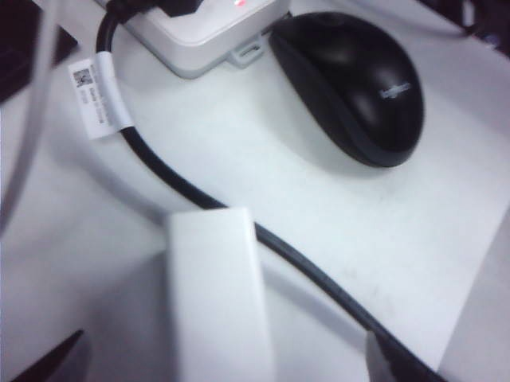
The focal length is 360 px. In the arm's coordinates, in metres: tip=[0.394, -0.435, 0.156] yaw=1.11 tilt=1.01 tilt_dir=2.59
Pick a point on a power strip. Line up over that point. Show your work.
Power strip: pixel (198, 32)
Spot straight below the gripper: (213, 355)
Error right in the picture ≈ -0.022 m
Error up in the picture ≈ 0.144 m
Picture right, in the arm's axes = (cos(yaw), sin(yaw)) = (cos(1.11), sin(1.11)) = (0.445, 0.896)
Picture up, in the arm's axes = (-sin(yaw), cos(yaw)) = (-0.896, 0.445)
Move = error right × picture right + error up × picture up = -0.022 × (0.445, 0.896) + 0.144 × (-0.896, 0.445) = (-0.139, 0.044) m
New position = tip + move = (0.394, -0.435) + (-0.139, 0.044) = (0.255, -0.391) m
Length of the move = √((-0.139)² + 0.044²) = 0.146 m
Lined up before the move (within 0.02 m)? 0.146 ≥ 0.02, so no
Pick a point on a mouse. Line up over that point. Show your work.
Mouse: pixel (351, 83)
Spot straight below the gripper: (213, 355)
Error right in the picture ≈ 0.055 m
Error up in the picture ≈ 0.123 m
Picture right, in the arm's axes = (cos(yaw), sin(yaw)) = (cos(1.11), sin(1.11)) = (0.445, 0.896)
Picture up, in the arm's axes = (-sin(yaw), cos(yaw)) = (-0.896, 0.445)
Move = error right × picture right + error up × picture up = 0.055 × (0.445, 0.896) + 0.123 × (-0.896, 0.445) = (-0.086, 0.104) m
New position = tip + move = (0.394, -0.435) + (-0.086, 0.104) = (0.308, -0.331) m
Length of the move = √((-0.086)² + 0.104²) = 0.135 m
Lined up before the move (within 0.02 m)? 0.135 ≥ 0.02, so no
